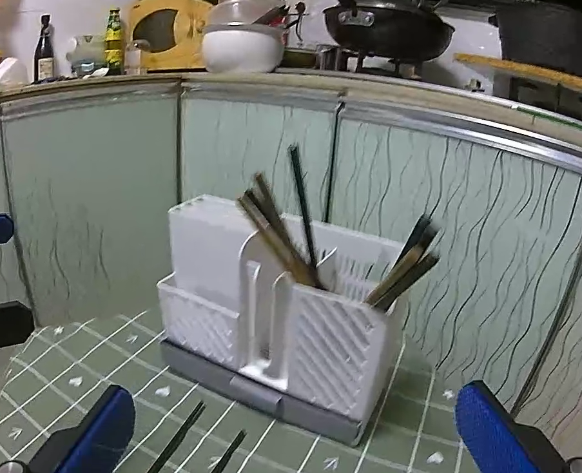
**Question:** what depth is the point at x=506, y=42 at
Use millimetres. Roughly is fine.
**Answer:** about 684 millimeters

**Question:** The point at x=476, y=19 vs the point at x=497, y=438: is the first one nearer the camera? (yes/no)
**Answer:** no

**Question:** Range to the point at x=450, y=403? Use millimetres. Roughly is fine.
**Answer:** about 403 millimeters

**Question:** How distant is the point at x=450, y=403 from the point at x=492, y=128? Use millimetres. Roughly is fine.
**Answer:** about 384 millimeters

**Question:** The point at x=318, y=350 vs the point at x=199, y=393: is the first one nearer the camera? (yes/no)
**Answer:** yes

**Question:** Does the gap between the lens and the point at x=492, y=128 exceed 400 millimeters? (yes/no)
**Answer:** yes

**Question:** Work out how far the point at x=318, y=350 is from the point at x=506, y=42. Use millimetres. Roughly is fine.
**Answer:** about 768 millimeters

